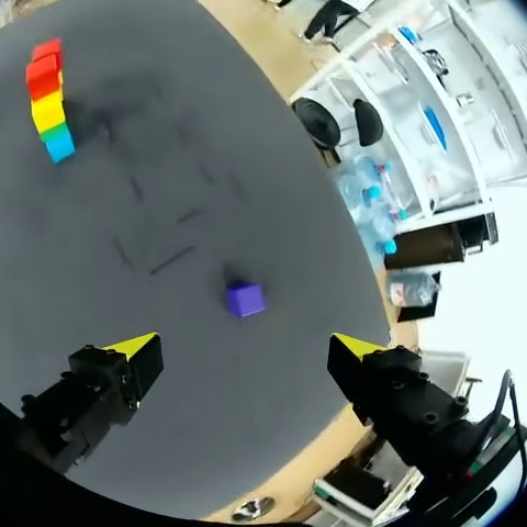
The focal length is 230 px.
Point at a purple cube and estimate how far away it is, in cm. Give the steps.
Location: (245, 301)
Opposite edges: (241, 284), (248, 315)
Apparent span = sqrt((248 - 241)^2 + (315 - 284)^2) = 32 px
True span ≈ 3.4 cm
Distance = focal length * true span / apparent span = 230 * 3.4 / 32 = 24.4 cm
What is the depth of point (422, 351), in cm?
188.7
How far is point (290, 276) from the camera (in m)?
0.307
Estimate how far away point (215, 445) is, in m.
0.226
